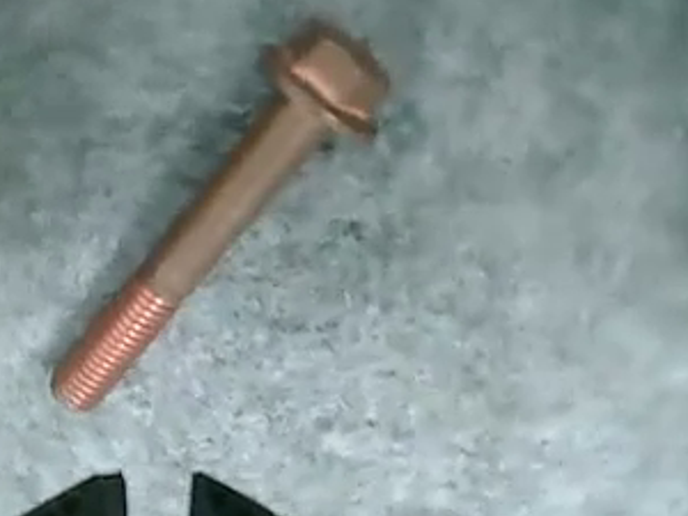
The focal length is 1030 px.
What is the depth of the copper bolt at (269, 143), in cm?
16.9
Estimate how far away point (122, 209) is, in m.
0.170
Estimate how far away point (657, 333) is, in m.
0.168
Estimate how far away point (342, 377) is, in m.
0.176
